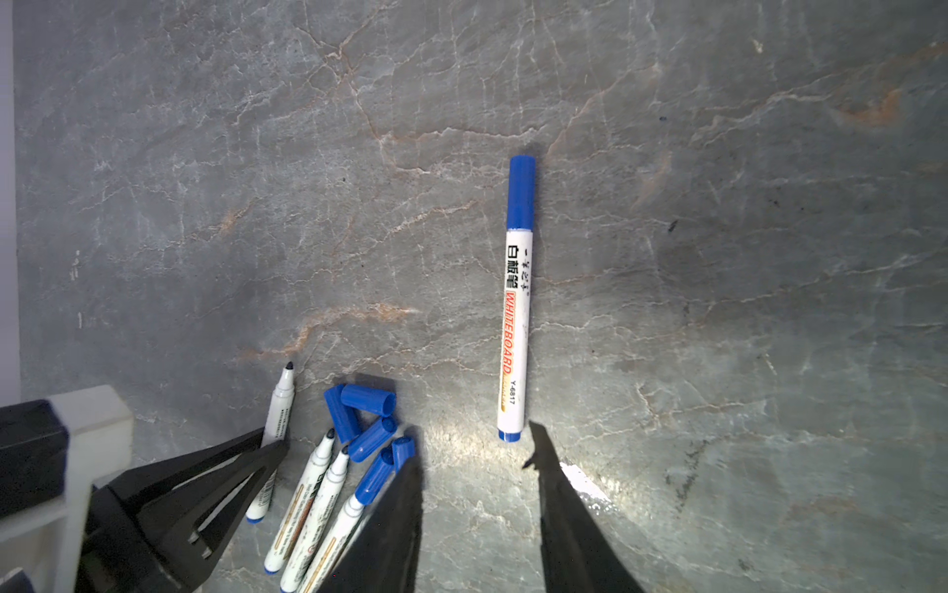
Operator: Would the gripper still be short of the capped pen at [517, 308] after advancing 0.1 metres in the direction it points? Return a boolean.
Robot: false
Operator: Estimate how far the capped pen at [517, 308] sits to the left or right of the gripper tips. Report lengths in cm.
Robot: 2.1 centimetres right
